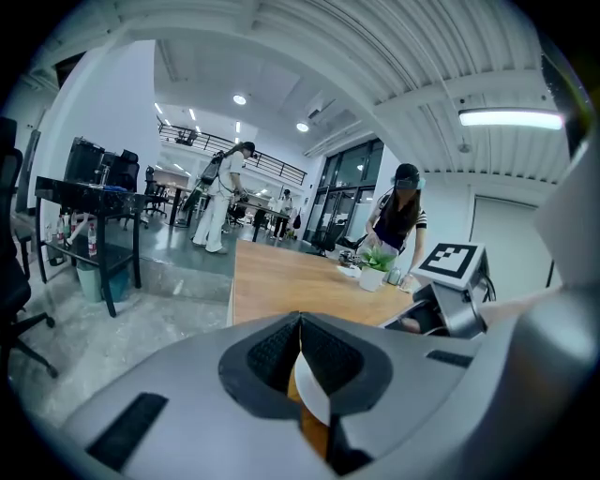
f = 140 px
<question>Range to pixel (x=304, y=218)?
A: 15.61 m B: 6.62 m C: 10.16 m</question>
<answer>B</answer>
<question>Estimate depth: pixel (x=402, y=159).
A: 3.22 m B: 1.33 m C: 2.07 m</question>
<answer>C</answer>
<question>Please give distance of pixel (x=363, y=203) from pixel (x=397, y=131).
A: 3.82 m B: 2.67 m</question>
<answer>B</answer>
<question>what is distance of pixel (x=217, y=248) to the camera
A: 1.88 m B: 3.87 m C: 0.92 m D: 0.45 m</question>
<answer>A</answer>
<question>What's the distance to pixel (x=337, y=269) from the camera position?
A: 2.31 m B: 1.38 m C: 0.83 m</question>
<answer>C</answer>
